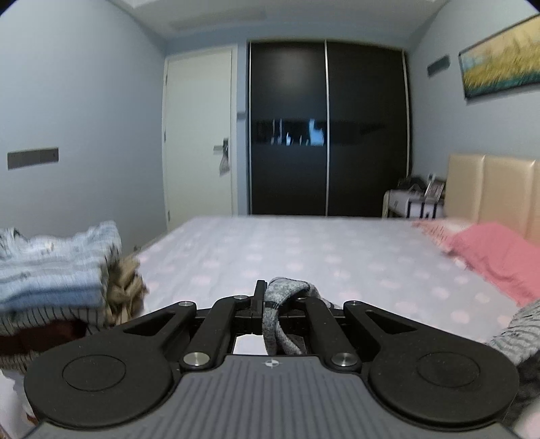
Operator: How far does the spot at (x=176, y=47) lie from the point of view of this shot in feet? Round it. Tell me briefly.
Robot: It's roughly 7 ft from the lens.
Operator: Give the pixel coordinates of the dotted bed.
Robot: (x=321, y=250)
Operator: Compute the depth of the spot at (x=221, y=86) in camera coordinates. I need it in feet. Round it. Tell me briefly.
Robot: 7 ft or so.
